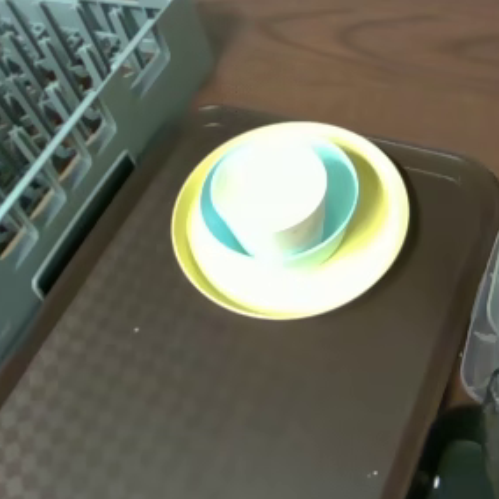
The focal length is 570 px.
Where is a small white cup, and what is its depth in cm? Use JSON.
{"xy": [271, 174], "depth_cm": 38.1}
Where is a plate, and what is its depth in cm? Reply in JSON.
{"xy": [262, 290], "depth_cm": 42.6}
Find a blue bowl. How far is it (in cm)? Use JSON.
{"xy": [341, 199], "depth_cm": 40.5}
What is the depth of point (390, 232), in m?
0.42
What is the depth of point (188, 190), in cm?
48.8
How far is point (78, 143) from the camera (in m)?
0.47
